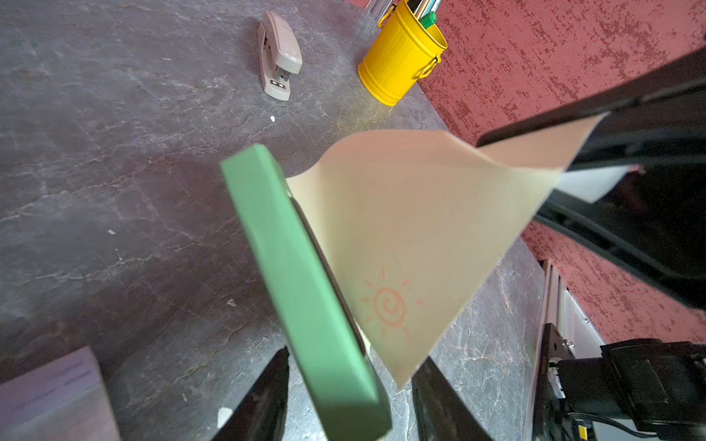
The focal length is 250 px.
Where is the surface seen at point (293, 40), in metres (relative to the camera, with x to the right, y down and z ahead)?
(-0.062, -0.183, 0.273)

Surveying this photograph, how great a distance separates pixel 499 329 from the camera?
345mm

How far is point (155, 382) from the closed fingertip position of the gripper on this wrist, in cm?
11.5

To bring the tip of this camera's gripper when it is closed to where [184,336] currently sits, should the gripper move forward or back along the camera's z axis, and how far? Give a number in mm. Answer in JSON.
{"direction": "forward", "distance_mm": 52}

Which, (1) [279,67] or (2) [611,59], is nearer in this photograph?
(1) [279,67]

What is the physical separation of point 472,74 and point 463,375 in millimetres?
584

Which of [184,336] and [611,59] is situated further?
[611,59]

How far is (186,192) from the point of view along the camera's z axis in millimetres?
183

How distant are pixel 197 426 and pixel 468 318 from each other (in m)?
0.296

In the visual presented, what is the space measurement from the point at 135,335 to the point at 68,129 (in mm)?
131

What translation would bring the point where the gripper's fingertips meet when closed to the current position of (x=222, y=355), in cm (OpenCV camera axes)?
(-7.9, 2.9, 5.8)

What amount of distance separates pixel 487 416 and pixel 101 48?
0.470 m

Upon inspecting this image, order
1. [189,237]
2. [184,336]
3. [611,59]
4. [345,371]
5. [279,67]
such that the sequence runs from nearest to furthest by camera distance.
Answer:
[345,371], [184,336], [189,237], [279,67], [611,59]

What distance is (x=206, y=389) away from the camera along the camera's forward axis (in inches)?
5.62

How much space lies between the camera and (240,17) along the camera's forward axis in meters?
0.311

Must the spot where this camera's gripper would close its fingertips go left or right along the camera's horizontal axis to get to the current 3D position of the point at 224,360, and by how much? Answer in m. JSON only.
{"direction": "left", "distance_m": 0.078}

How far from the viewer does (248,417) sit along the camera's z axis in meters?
0.064

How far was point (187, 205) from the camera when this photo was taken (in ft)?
0.588

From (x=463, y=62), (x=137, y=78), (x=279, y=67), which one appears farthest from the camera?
(x=463, y=62)

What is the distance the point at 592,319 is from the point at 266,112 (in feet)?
2.574

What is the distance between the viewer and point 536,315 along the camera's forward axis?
43.1 centimetres

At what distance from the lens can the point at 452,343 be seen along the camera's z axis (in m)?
0.279

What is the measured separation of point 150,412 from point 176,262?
0.075 meters

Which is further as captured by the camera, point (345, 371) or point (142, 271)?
point (142, 271)

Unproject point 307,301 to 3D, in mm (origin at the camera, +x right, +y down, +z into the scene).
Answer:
(-12, 22, 71)

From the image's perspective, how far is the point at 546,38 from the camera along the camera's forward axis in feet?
1.578

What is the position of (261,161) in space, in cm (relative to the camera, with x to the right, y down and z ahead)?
(-2.9, -1.7, 8.0)
